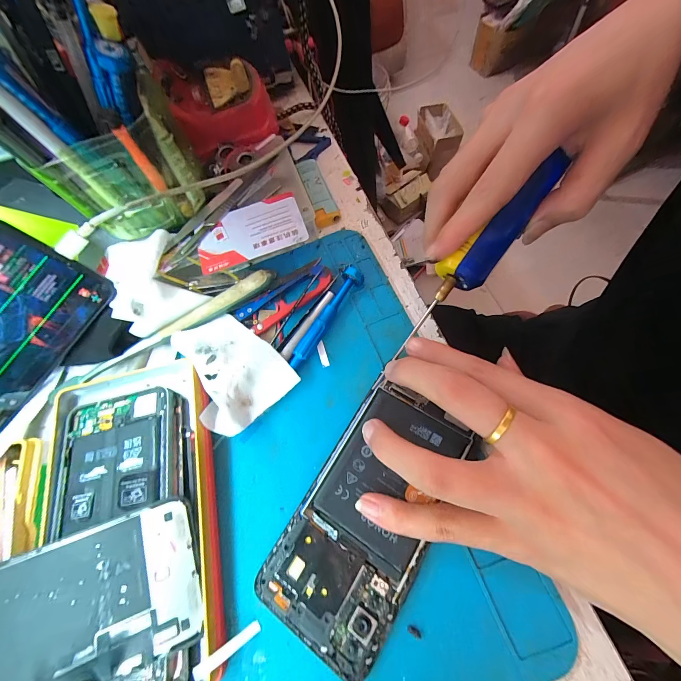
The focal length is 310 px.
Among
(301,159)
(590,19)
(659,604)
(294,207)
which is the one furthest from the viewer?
(590,19)

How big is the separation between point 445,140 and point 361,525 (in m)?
1.483

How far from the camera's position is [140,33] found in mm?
267

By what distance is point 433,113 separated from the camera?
4.347 ft

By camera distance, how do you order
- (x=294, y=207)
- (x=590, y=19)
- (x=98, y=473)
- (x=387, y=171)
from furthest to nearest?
(x=590, y=19), (x=387, y=171), (x=294, y=207), (x=98, y=473)

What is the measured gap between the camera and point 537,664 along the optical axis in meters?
0.147

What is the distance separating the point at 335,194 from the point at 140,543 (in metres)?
0.289

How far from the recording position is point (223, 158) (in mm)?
273

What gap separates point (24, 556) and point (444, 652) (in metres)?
0.219

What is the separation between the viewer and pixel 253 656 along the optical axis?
0.537 feet

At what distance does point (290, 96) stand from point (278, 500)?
1.324 feet

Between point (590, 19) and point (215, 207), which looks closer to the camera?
point (215, 207)

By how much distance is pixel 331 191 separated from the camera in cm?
28.7

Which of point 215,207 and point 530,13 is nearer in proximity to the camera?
point 215,207

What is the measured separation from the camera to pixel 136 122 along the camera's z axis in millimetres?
190

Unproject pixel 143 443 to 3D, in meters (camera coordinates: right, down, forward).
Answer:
(-0.124, 0.065, 0.198)

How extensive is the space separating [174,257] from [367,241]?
0.153 metres

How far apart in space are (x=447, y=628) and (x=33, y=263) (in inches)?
12.49

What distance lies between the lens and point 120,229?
9.44 inches

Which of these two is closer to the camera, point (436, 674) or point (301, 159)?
point (436, 674)

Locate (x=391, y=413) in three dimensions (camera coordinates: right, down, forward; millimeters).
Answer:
(32, 46, 196)

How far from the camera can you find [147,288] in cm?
22.7

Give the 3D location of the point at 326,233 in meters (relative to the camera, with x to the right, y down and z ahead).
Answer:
(-0.012, -0.093, 0.273)
